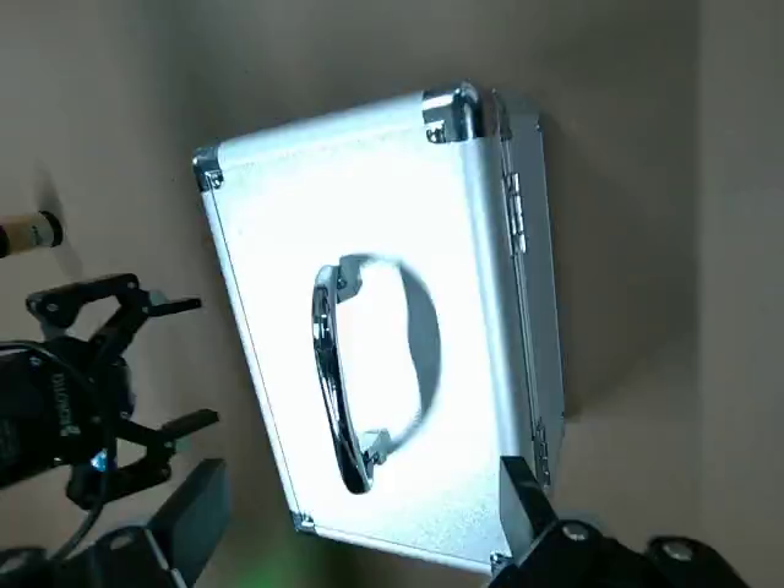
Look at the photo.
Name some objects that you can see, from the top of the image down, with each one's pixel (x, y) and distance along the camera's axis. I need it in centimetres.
- beige cylinder: [18, 234], 54.1 cm
- silver aluminum case: [450, 339], 22.2 cm

